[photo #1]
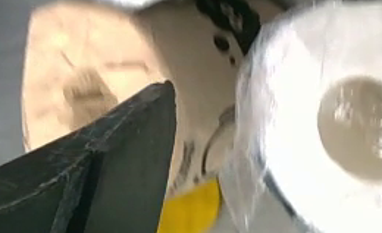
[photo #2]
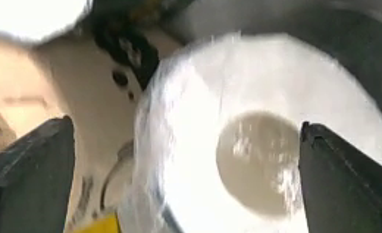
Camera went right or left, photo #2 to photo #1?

Left.

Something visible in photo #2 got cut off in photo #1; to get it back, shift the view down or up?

Up.

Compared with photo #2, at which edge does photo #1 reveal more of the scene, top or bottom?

Bottom.

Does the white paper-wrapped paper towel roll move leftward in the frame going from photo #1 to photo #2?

Yes.

